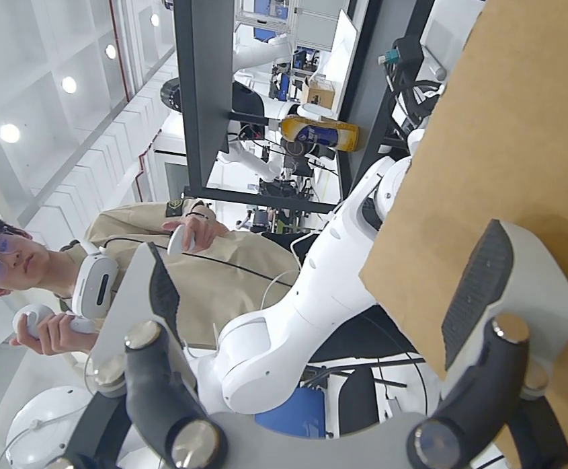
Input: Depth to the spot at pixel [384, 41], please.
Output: 54.4 cm
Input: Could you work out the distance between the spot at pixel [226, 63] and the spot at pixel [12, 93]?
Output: 424.7 cm
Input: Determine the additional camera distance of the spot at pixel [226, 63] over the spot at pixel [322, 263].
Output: 29.8 cm
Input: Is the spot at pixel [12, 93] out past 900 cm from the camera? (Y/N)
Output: N
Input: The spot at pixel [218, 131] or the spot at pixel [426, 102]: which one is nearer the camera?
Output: the spot at pixel [426, 102]
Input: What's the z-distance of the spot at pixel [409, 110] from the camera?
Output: 38.1 cm
